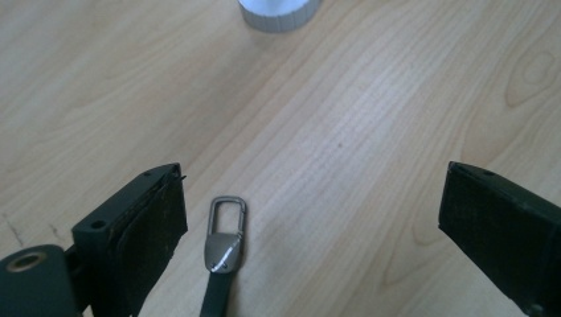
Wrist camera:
Question: Between the spot at pixel 97,169 and the key strap at pixel 221,263, what's closest to the camera?
Answer: key strap at pixel 221,263

Question: Depth reading at the spot at pixel 467,152? Give it in cm.
Answer: 16.4

Question: How far from the key strap at pixel 221,263 is the spot at pixel 216,178? Give it in cm.
Answer: 5.1

Question: What is the distance between the camera and the spot at pixel 160,186? Give it in cm.
Answer: 8.1

